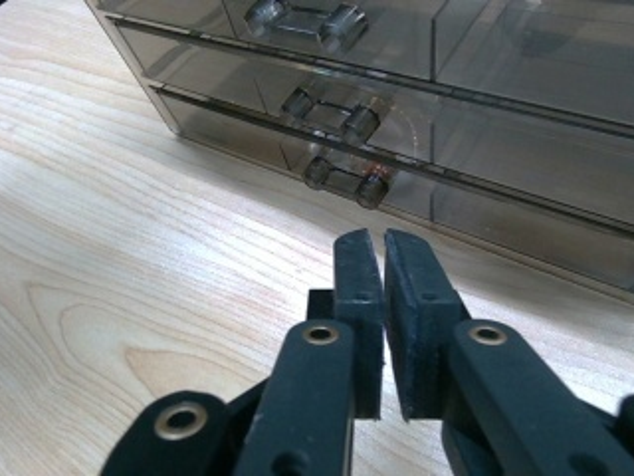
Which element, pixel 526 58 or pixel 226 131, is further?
pixel 226 131

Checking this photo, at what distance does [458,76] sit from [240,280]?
0.384ft

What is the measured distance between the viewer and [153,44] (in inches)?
7.10

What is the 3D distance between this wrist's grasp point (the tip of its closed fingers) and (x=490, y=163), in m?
0.050

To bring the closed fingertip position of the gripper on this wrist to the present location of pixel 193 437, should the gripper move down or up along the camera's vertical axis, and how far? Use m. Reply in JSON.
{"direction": "down", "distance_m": 0.017}

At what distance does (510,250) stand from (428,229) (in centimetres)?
3.3

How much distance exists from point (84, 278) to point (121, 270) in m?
0.019

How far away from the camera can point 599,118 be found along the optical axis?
96 millimetres

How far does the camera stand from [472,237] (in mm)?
166

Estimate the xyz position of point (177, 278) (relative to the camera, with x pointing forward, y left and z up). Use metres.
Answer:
(0.191, 0.061, -0.018)

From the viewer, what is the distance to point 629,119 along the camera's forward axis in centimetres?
9.2

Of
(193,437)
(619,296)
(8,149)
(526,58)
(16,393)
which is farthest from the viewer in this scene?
(8,149)

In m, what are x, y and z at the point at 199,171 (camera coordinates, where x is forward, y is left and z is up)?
(0.224, 0.060, 0.034)

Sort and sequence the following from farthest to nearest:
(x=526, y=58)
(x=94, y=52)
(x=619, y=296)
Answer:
(x=94, y=52) → (x=619, y=296) → (x=526, y=58)

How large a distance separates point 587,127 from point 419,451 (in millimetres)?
105

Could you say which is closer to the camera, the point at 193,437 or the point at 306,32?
the point at 193,437

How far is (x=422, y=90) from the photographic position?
0.394ft

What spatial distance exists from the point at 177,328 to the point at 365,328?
125 millimetres

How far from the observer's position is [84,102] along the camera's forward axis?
0.283 metres

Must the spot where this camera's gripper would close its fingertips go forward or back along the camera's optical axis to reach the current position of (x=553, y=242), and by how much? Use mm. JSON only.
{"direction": "forward", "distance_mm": 28}

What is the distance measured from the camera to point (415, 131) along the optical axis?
0.135 m

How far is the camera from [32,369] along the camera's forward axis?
0.605ft

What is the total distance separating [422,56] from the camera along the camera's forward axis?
111mm

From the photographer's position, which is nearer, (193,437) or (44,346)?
(193,437)

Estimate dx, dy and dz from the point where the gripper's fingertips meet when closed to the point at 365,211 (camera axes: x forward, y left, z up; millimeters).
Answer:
(76, -6, 18)

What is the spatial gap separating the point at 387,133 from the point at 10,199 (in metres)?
0.221

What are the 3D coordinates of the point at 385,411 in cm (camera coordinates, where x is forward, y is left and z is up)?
(14.3, -2.3, -5.8)
